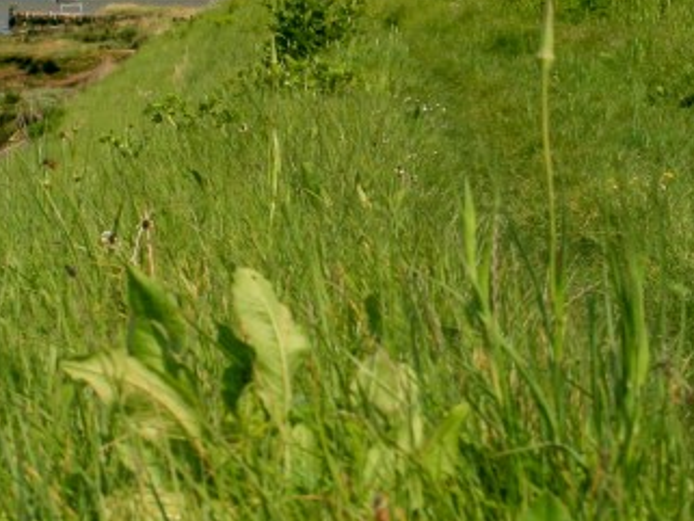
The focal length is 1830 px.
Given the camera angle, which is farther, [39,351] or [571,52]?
[571,52]

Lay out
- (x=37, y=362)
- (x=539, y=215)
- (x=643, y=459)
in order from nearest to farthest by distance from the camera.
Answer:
(x=643, y=459)
(x=37, y=362)
(x=539, y=215)

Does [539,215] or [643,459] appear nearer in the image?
[643,459]

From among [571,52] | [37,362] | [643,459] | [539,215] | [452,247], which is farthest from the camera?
[571,52]

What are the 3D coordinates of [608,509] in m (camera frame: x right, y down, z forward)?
(0.36, 0.34, 2.52)

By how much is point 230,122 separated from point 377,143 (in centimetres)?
112

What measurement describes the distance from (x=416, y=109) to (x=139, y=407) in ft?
29.1

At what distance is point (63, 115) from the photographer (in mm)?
21154

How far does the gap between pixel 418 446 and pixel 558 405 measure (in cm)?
25

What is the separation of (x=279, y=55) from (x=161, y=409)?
1326cm

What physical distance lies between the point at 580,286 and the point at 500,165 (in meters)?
4.54

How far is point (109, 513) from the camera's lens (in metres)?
2.70

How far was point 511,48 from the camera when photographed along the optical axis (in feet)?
57.7

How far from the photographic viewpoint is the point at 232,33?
3095 centimetres

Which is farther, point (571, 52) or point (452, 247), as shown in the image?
point (571, 52)

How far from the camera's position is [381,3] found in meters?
29.8

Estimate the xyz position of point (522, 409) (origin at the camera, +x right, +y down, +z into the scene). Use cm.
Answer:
(27, 23, 289)

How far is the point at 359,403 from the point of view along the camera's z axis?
9.68ft

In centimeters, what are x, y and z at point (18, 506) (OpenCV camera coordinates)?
(-48, 36, 271)

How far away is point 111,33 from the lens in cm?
7316

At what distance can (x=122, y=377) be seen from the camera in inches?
114

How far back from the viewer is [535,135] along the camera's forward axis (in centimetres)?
1079

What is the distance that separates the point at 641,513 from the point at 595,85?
11241 millimetres
